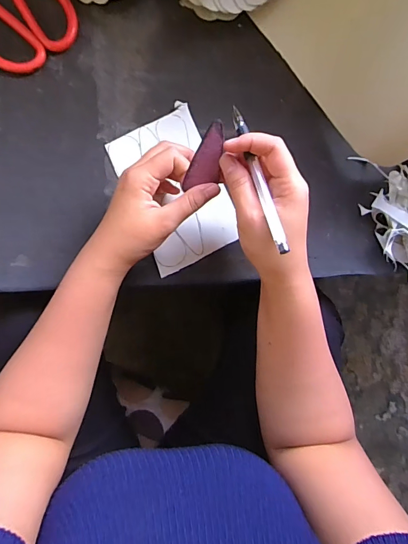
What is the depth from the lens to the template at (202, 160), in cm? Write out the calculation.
Opposite edges: (219, 120), (185, 192)
Physical size parallel to the image plane ~ 6.5 cm
Size in the image = sqrt((219 - 185)**2 + (192 - 120)**2) = 80 px
Focal length ~ 360 px
Distance = focal length * physical size / size in the image = 360 * 6.5 / 80 = 29.2 cm
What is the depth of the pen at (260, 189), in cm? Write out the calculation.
Opposite edges: (233, 106), (284, 253)
Physical size parallel to the image plane ~ 12.5 cm
Size in the image = sqrt((284 - 233)**2 + (253 - 106)**2) = 156 px
Distance = focal length * physical size / size in the image = 360 * 12.5 / 156 = 28.8 cm
